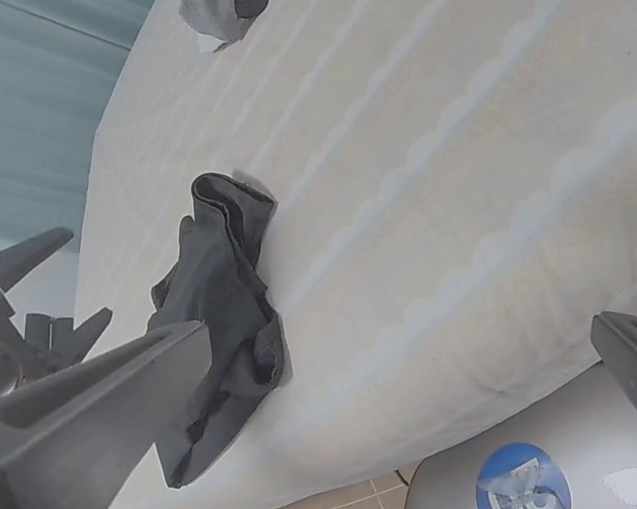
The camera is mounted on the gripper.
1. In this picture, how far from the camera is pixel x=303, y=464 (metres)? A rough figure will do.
About 0.36m from the camera.
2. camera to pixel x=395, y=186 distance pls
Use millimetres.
It's roughly 258mm from the lens.
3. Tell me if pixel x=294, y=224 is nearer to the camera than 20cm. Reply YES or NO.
NO.
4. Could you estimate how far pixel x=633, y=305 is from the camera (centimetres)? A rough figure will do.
That's 18cm.
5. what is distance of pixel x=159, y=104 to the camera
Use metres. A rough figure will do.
About 0.80m from the camera.
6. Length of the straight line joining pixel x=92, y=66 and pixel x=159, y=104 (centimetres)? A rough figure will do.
It's about 131cm.
